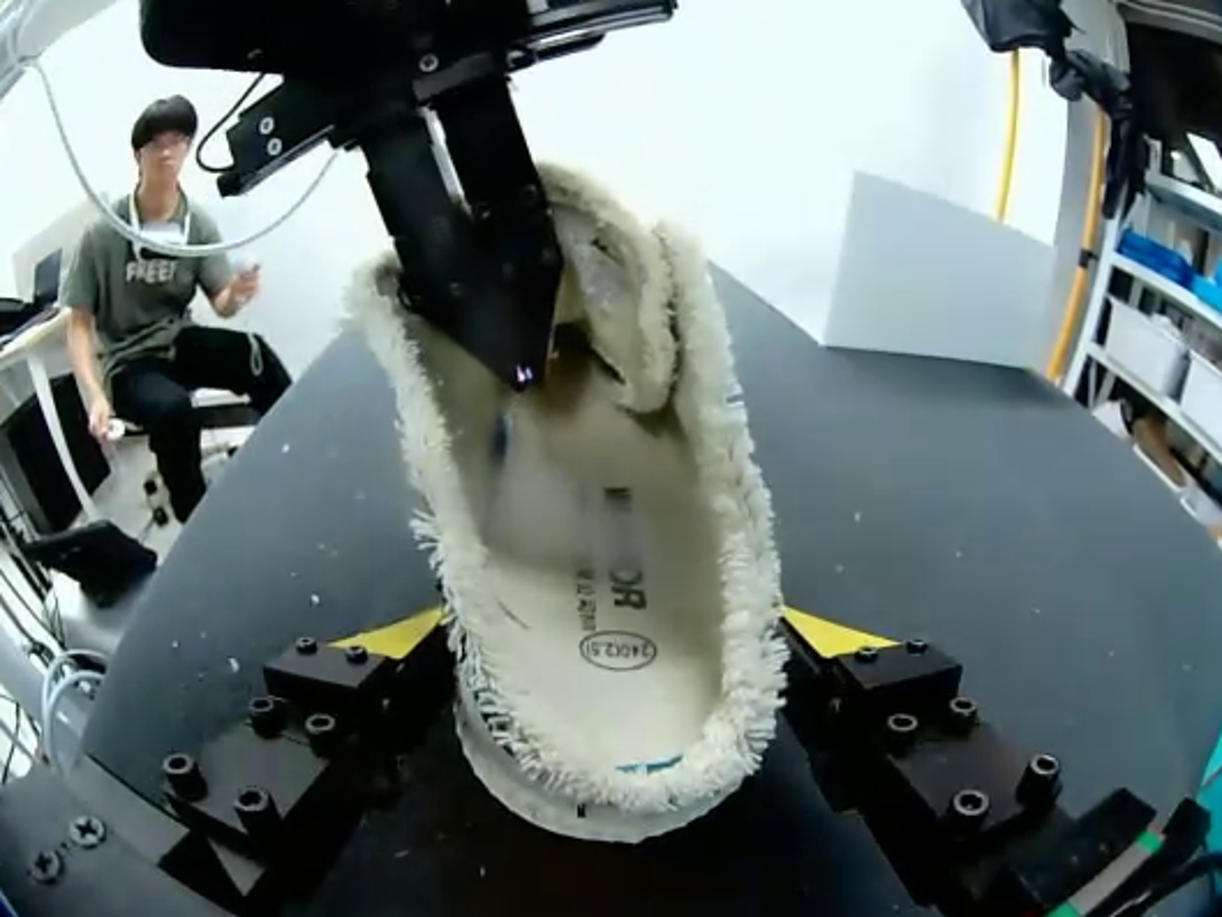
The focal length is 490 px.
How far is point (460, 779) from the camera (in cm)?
9.3
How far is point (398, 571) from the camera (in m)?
0.147
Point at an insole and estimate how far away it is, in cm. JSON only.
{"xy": [576, 659], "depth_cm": 10.0}
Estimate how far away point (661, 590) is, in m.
0.112
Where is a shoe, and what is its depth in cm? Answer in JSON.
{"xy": [668, 712], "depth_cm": 8.8}
